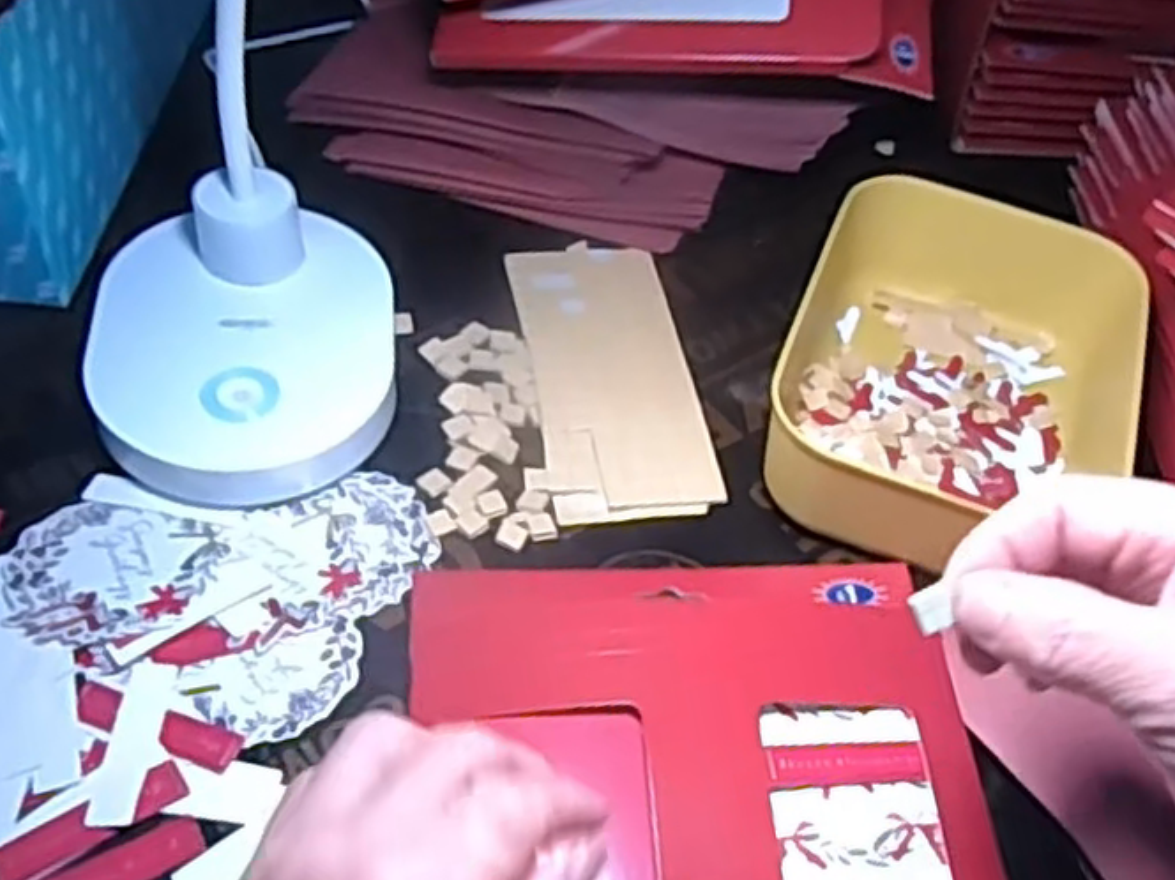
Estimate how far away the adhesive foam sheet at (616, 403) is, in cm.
50.7
